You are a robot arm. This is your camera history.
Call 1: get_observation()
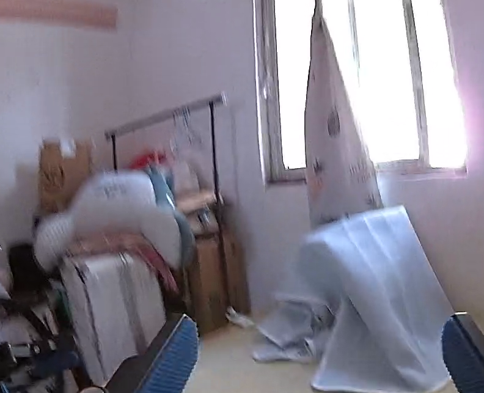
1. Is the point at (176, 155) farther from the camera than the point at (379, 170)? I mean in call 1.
Yes.
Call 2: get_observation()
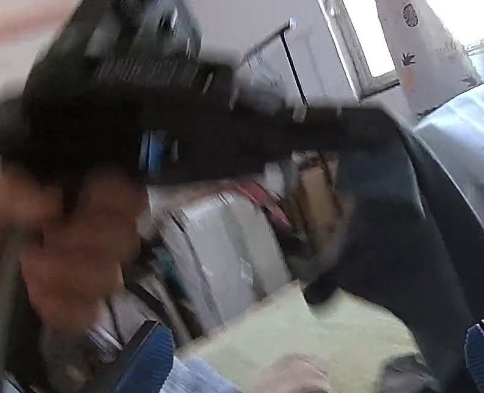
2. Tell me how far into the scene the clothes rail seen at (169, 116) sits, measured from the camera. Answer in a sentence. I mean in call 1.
Along the camera's viewing axis, the clothes rail seen at (169, 116) is 1.97 m out.
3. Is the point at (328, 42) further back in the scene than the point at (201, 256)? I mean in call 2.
Yes.
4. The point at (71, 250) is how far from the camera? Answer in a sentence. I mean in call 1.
Measured from the camera, the point at (71, 250) is 1.44 m away.
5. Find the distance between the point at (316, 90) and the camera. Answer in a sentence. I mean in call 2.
The point at (316, 90) appears at a camera distance of 1.78 m.
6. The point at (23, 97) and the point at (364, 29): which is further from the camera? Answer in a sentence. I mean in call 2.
In terms of distance to the camera, between the point at (23, 97) and the point at (364, 29) the larger belongs to the point at (364, 29).
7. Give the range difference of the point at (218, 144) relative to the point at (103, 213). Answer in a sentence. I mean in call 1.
Compared with the point at (103, 213), the point at (218, 144) is farther from the lens by 0.46 m.
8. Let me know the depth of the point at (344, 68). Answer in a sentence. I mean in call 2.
The point at (344, 68) appears at a camera distance of 1.62 m.
